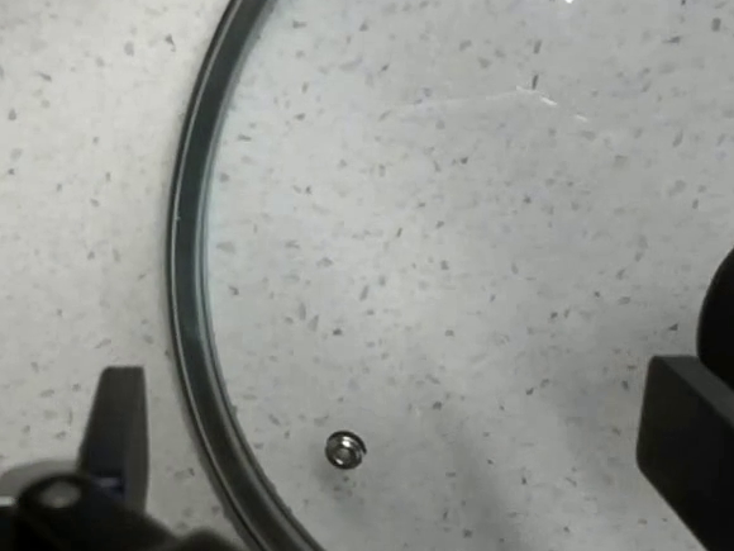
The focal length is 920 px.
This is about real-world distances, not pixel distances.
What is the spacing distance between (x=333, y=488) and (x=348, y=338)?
1.79 inches

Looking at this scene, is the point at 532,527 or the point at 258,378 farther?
the point at 532,527

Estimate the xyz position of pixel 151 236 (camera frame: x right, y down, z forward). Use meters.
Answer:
(-0.057, -0.011, 0.241)

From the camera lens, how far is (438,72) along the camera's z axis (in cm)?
24.2

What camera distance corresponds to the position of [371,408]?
0.861ft

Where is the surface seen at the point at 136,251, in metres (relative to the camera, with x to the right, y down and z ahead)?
(-0.062, -0.007, 0.241)

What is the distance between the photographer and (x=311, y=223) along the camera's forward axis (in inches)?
9.71

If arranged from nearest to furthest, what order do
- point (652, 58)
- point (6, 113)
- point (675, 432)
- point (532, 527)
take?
point (675, 432), point (6, 113), point (652, 58), point (532, 527)

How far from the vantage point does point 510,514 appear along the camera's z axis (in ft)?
0.911

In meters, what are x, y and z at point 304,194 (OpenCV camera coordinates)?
(-0.017, -0.021, 0.244)

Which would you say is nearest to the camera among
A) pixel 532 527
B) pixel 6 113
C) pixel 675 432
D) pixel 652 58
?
pixel 675 432

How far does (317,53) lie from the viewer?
0.236 m

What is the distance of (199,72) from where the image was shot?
0.761ft

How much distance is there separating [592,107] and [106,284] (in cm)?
13.5

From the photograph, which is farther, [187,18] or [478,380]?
[478,380]

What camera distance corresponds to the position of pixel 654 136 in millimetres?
255

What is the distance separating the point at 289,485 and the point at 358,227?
7.8 cm

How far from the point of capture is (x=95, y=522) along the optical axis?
0.102m

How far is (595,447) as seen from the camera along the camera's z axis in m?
0.276

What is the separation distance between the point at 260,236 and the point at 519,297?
0.239 feet

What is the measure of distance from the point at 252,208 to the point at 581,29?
94 mm

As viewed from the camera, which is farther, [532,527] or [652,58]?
[532,527]

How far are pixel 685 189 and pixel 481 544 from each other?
0.114 meters
